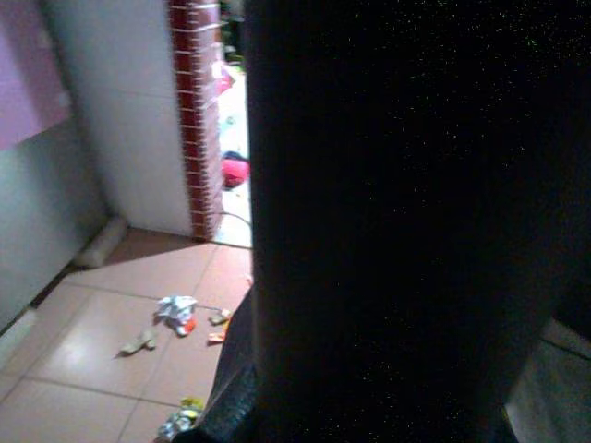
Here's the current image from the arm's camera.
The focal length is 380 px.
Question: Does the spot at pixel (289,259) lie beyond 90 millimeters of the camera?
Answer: No.

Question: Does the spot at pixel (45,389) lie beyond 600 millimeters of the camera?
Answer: Yes.

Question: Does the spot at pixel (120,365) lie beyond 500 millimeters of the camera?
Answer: Yes.

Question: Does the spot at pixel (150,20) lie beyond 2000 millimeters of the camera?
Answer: No.

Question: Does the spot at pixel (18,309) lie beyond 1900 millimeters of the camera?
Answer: No.

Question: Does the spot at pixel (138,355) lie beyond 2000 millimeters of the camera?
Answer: No.

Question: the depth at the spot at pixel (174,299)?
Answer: 1027 millimeters.

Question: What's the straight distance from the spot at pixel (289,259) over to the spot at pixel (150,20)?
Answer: 1045 millimeters.

